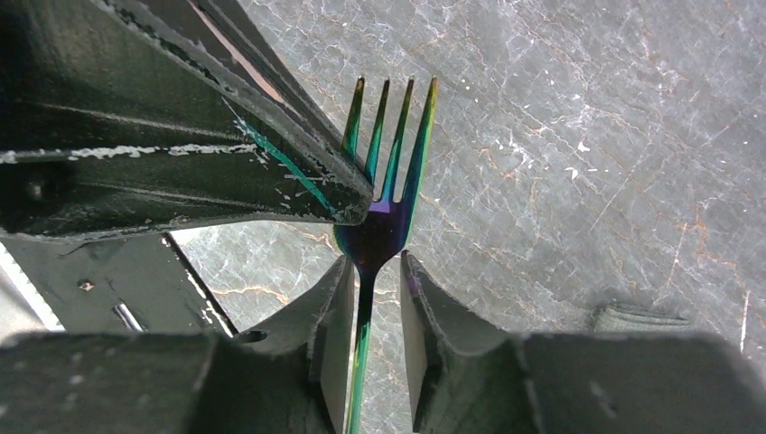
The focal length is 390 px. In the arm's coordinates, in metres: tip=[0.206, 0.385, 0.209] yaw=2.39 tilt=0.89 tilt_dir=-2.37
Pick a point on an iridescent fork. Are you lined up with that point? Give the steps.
Iridescent fork: at (370, 241)
Going straight down, the gripper lands at: (376, 262)
Error right in the image ≈ -0.003 m
Error up in the image ≈ 0.009 m
Image right, in the arm's axes = (cos(yaw), sin(yaw)) = (cos(2.39), sin(2.39)) = (-0.731, 0.683)
Image up, in the arm's axes = (-sin(yaw), cos(yaw)) = (-0.683, -0.731)
Move = error right · image right + error up · image up = -0.003 · (-0.731, 0.683) + 0.009 · (-0.683, -0.731) = (-0.004, -0.009) m
Target = tip + move = (0.206, 0.385) + (-0.004, -0.009) = (0.202, 0.376) m
Length of the move = √((-0.004)² + (-0.009)²) = 0.010 m
Lined up (within 0.02 m)? 0.010 < 0.02, so yes
